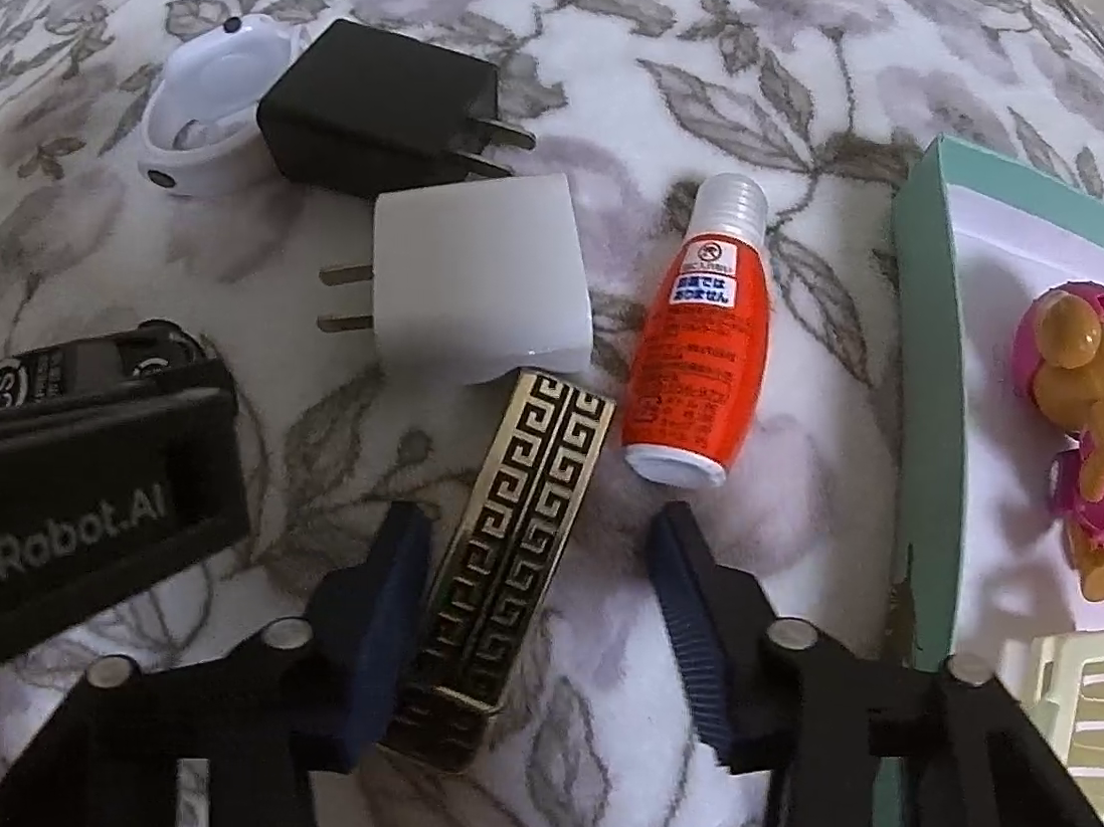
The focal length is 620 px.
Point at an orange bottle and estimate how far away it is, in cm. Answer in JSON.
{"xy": [685, 350], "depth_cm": 12.0}
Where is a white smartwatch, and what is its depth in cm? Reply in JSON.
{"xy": [205, 100], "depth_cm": 16.5}
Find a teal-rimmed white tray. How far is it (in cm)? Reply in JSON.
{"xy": [923, 251], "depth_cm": 12.9}
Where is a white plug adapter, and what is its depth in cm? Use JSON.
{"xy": [479, 278], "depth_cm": 11.9}
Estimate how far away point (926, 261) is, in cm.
12.6
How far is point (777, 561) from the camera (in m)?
0.120
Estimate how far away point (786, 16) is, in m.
0.190
